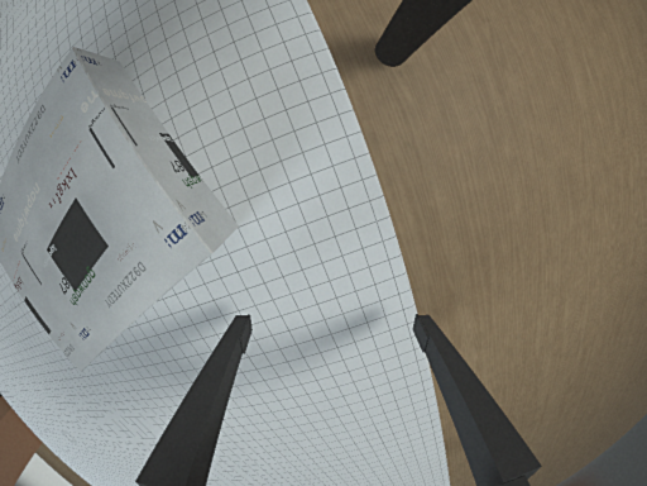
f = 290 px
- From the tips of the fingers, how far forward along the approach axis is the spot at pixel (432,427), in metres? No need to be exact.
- 0.02 metres.
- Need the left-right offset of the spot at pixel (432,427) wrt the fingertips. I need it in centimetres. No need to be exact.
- Right by 11 centimetres.
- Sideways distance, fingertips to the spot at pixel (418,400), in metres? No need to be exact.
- Right by 0.08 metres.
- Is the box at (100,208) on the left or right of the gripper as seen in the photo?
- Left.
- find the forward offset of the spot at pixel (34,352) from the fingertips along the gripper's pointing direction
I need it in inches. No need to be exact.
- 1 inch.
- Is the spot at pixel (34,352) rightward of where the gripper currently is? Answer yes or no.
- No.
